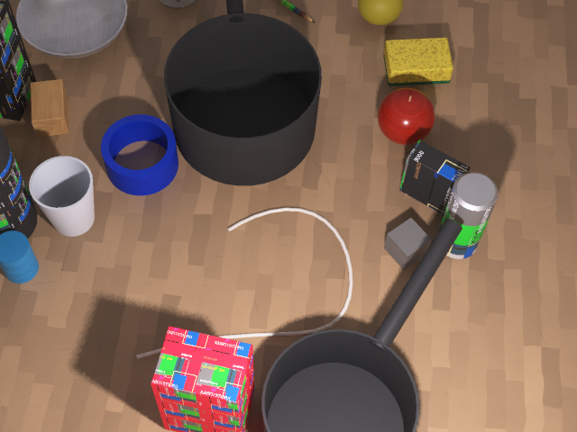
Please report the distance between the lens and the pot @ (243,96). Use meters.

1.36 metres

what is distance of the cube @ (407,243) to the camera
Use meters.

1.21 metres

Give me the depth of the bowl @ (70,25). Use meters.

1.41 metres

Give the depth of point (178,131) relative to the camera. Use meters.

1.26 metres

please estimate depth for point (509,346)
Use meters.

1.19 metres

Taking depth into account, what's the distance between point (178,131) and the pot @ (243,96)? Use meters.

0.14 metres

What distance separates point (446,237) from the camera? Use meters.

1.12 metres

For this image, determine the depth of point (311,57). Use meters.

1.27 metres

